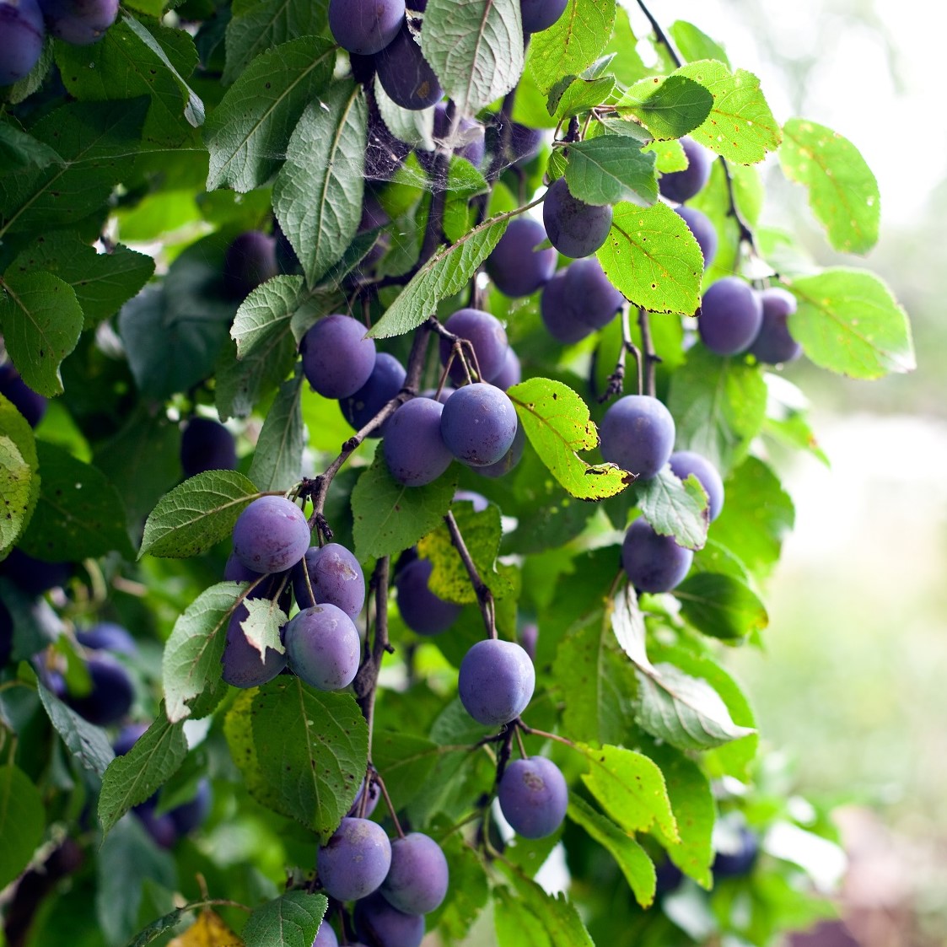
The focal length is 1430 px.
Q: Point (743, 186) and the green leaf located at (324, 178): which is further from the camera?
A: point (743, 186)
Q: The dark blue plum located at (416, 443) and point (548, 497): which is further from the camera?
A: point (548, 497)
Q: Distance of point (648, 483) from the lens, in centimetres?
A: 50.7 centimetres
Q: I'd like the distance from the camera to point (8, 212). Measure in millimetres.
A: 478 millimetres
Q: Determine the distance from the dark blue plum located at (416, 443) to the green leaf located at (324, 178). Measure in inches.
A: 3.6 inches
